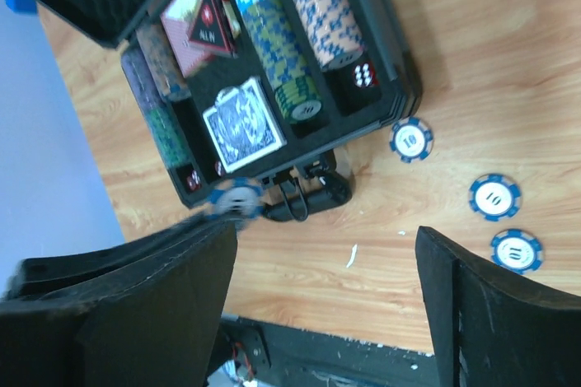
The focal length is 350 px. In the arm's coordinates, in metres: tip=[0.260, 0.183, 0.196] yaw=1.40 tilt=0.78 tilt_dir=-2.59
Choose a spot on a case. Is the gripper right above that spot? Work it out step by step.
Case: pixel (105, 14)
Going straight down, the gripper lands at: (452, 149)
Offset right in the picture ~ -0.398 m
Offset up in the picture ~ 0.128 m
Picture right, in the arm's axes = (cos(yaw), sin(yaw)) = (cos(1.40), sin(1.40)) = (0.170, 0.985)
Picture up, in the arm's axes = (-sin(yaw), cos(yaw)) = (-0.985, 0.170)
Move = offset right * picture right + offset up * picture up = -0.398 * (0.170, 0.985) + 0.128 * (-0.985, 0.170) = (-0.194, -0.370) m
Target = tip + move = (0.260, 0.183) + (-0.194, -0.370) = (0.066, -0.187) m
Distance to move = sqrt((-0.194)**2 + (-0.370)**2) = 0.418 m
Lined up (within 0.02 m)? 0.418 >= 0.02, so no
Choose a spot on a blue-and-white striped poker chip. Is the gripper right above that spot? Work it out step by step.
Blue-and-white striped poker chip: pixel (517, 249)
Going straight down, the gripper lands at: (452, 149)
Offset right in the picture ~ 0.061 m
Offset up in the picture ~ -0.075 m
Picture right, in the arm's axes = (cos(yaw), sin(yaw)) = (cos(1.40), sin(1.40)) = (0.170, 0.985)
Picture up, in the arm's axes = (-sin(yaw), cos(yaw)) = (-0.985, 0.170)
Move = offset right * picture right + offset up * picture up = 0.061 * (0.170, 0.985) + (-0.075) * (-0.985, 0.170) = (0.084, 0.047) m
Target = tip + move = (0.260, 0.183) + (0.084, 0.047) = (0.344, 0.230) m
Distance to move = sqrt(0.084**2 + 0.047**2) = 0.096 m
Lined up (within 0.02 m)? 0.096 >= 0.02, so no
